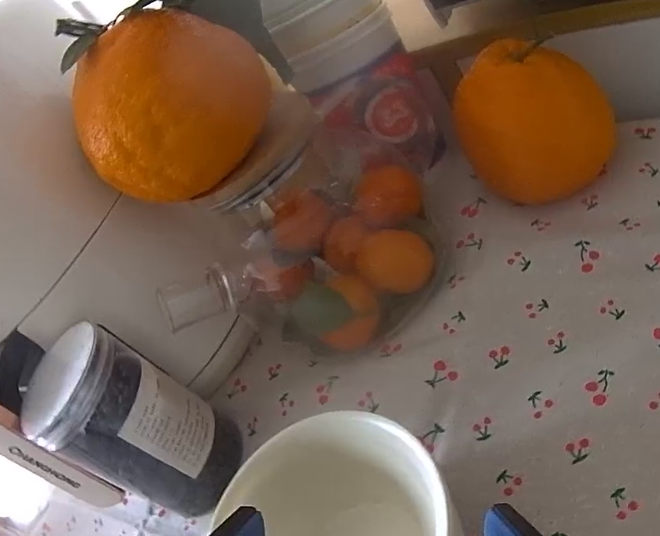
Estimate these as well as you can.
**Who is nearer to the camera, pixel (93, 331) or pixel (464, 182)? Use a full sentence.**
The nearer to the camera, of pixel (93, 331) and pixel (464, 182), is pixel (93, 331).

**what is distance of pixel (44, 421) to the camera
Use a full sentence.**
From where the picture was taken, pixel (44, 421) is about 0.259 meters away.

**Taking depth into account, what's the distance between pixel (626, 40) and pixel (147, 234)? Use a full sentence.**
Pixel (626, 40) and pixel (147, 234) are 0.322 meters apart.

